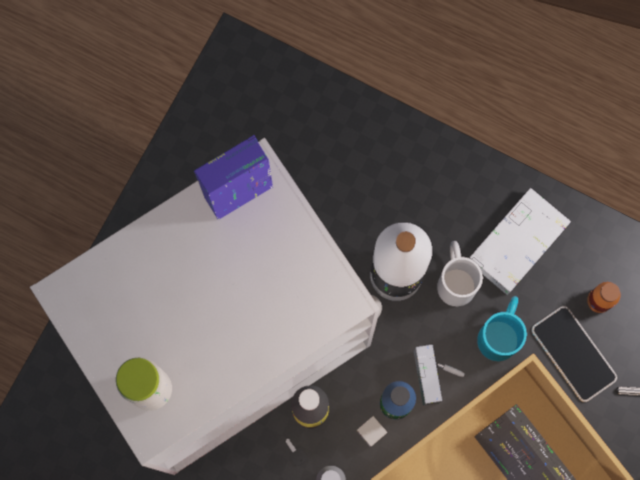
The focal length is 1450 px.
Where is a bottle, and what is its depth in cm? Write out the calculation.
Position in the image: (397, 400)
Edges: (385, 388), (409, 412)
Apparent span = √((409 − 385)² + (412 − 388)²) = 34 px
Actual span ≈ 5.4 cm
Distance from the camera = focal length × actual span / apparent span = 1450 × 5.4 / 34 = 230.3 cm
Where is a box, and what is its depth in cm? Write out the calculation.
Position in the image: (235, 177)
Edges: (204, 196), (268, 158)
Apparent span = √((268 − 204)² + (196 − 158)²) = 74 px
Actual span ≈ 9.7 cm
Distance from the camera = focal length × actual span / apparent span = 1450 × 9.7 / 74 = 190.1 cm
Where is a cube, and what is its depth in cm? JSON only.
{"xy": [371, 431], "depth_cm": 239.4}
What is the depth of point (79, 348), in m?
2.022
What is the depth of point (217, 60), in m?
2.553
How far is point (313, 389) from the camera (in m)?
2.283
